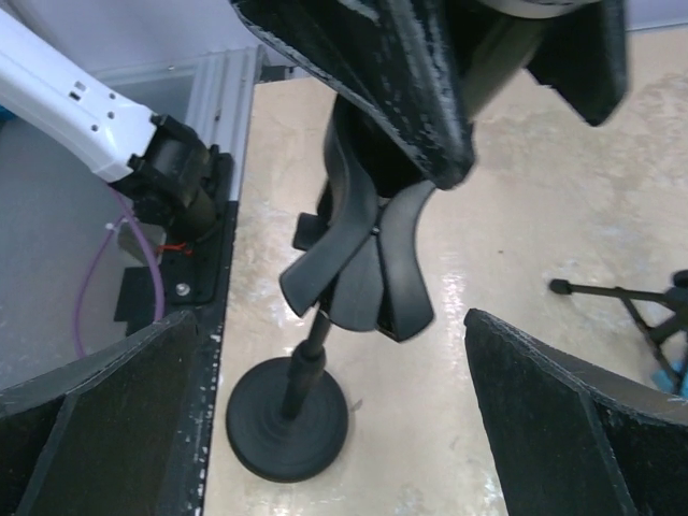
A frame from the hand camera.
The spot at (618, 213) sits 0.48 meters from the camera.
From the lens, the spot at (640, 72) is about 0.55 meters away.
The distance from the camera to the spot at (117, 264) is 0.54 meters.
